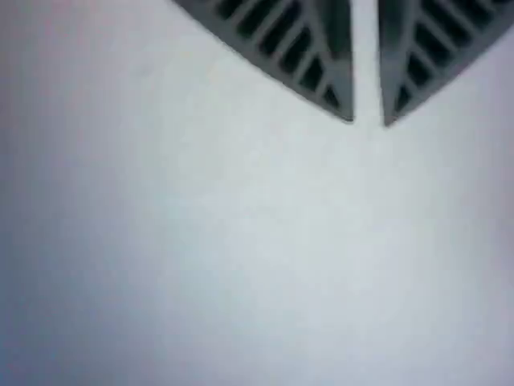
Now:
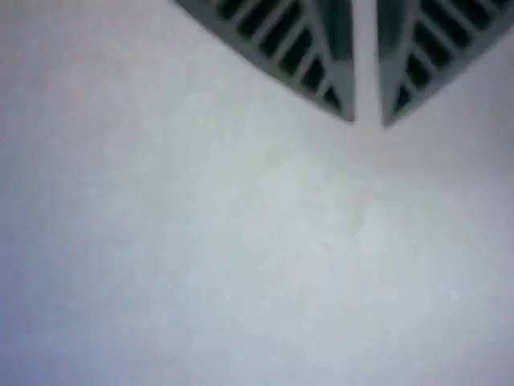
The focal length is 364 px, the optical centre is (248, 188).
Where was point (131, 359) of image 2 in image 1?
[168, 327]
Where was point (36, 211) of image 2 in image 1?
[116, 240]
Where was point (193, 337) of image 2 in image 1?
[205, 315]
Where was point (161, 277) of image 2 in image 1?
[187, 280]
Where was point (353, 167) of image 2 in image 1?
[298, 219]
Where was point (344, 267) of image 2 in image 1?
[292, 276]
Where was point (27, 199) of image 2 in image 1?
[111, 233]
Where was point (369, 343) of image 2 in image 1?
[305, 320]
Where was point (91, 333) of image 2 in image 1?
[145, 311]
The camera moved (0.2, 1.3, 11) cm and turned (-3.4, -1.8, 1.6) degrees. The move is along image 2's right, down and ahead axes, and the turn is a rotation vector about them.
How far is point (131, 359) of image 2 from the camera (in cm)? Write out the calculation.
In image 1: (168, 327)
Lens distortion: small
With the camera's turn undone = (168, 327) rotated by (3.4, 1.8, -1.6) degrees = (185, 304)
Shift in y = 304 - 359 = -55 px
Pixels from centre = 304 - 188 = 116 px
Depth = (focal length * move down - pixels from centre * move ahead) / shift = (364 * 1.3 - 116 * 11) / (-55) = (473.2 - 1276) / (-55) = -802.8 / (-55) = 14.6 cm
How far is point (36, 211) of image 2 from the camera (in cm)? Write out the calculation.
In image 1: (116, 240)
Lens distortion: small
With the camera's turn undone = (116, 240) rotated by (3.4, 1.8, -1.6) degrees = (131, 221)
Shift in x = 131 - 36 = 95 px
Pixels from centre = 131 - 248 = -117 px
Depth = (focal length * move right - pixels from centre * move ahead) / shift = (364 * 0.2 - (-117) * 11) / 95 = (72.8 - (-1287)) / 95 = 1359.8 / 95 = 14.3 cm
